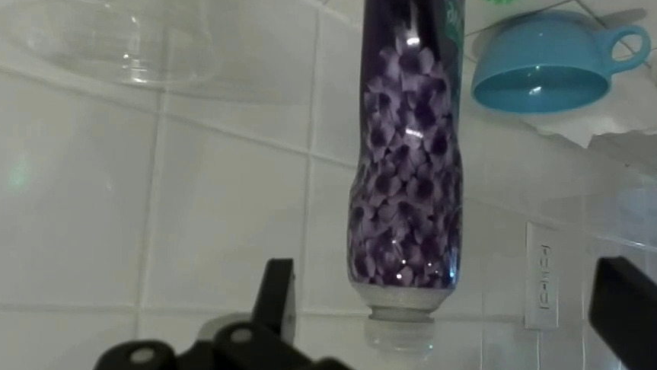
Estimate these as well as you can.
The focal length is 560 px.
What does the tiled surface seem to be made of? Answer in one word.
Ceramic
Depth to the spot seen at (x=408, y=173), please. Give it in centimetres. Just the number.
21.8
Camera-to-spot seen at (x=400, y=337) range, in centimetres? Just the number.
22.3
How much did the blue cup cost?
I can't tell what the cup cost from this photo.
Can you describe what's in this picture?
A container with a purple floral design and a pale cap lies on white tiles near a blue cup on its side and a clear object, with black gripper fingers at the bottom and right edges.
